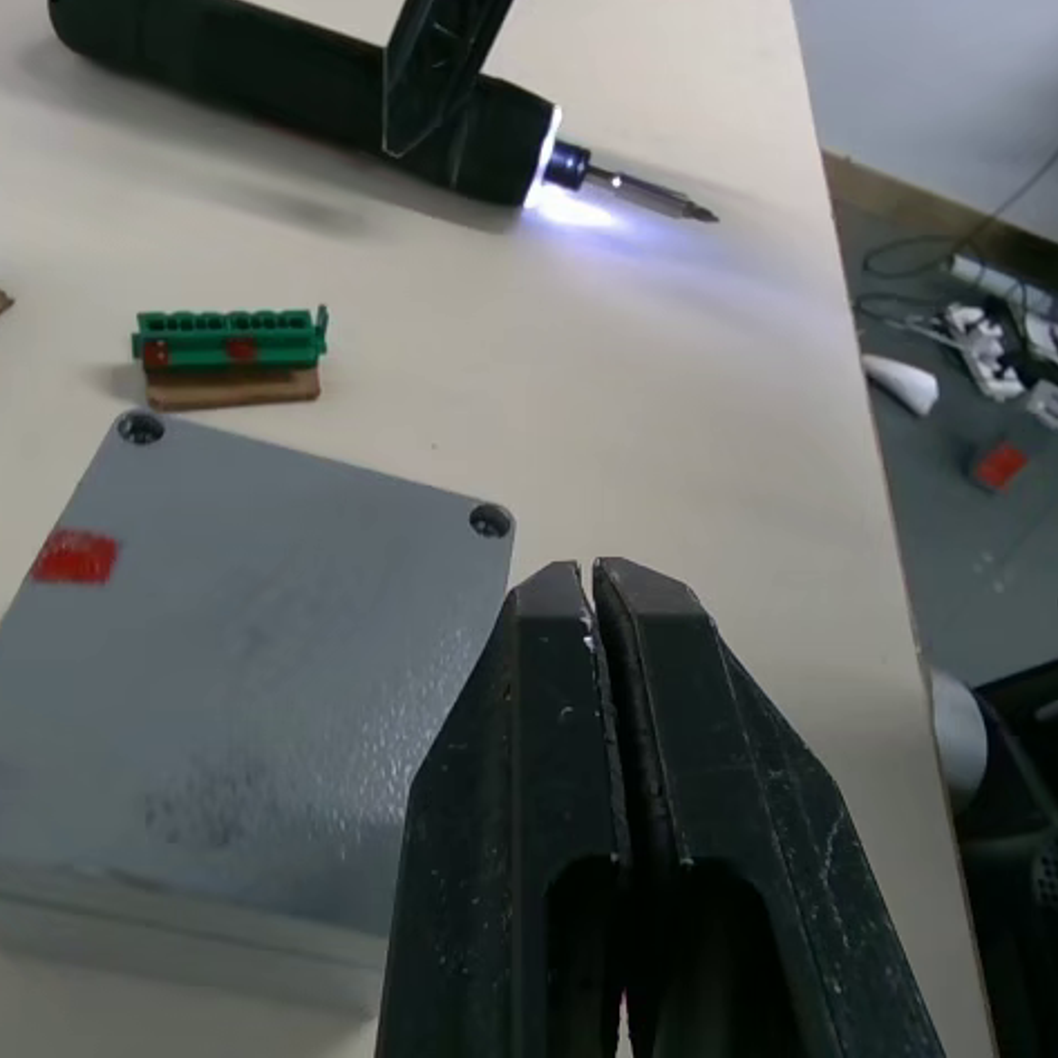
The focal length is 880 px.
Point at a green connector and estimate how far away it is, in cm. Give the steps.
Position in the image: (173, 341)
Endpoints: (132, 343), (325, 337)
Span in pixels = √((325 - 132)² + (343 - 337)²) = 193 px
Physical span ≈ 4.8 cm
Distance from the camera = focal length · physical span / span in pixels = 880 · 4.8 / 193 = 21.9 cm
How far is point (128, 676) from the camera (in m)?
0.121
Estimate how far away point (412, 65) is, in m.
0.265
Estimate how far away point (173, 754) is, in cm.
11.6
